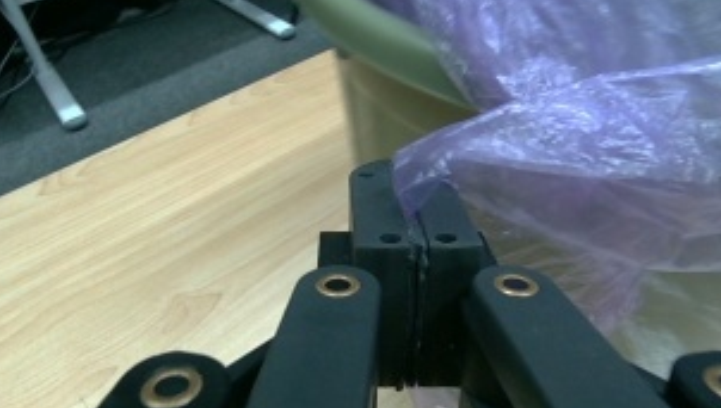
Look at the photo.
How far away does the surface at (44, 254) sit from the point where this was shot?
Options: 12 cm | 20 cm | 33 cm | 7 cm
33 cm
Could you tell me how far apart the surface at (411, 297) and the surface at (488, 375) really are?
Options: 14 cm | 7 cm | 2 cm | 4 cm
2 cm
what depth is the surface at (488, 375) at
Options: 8 cm | 16 cm
8 cm
What's the depth of the surface at (387, 194) in this frame?
Options: 5 cm | 11 cm
11 cm
Which of the surface at (464, 220) and the surface at (173, 134) is the camera farther from?
Options: the surface at (173, 134) | the surface at (464, 220)
the surface at (173, 134)
Roughly how far is the surface at (173, 134) from the surface at (464, 220) in the actual scene?
Options: 37 cm | 82 cm | 55 cm
37 cm
For this image, determine the depth of the surface at (411, 297).
Options: 38 cm | 18 cm | 9 cm | 4 cm
9 cm
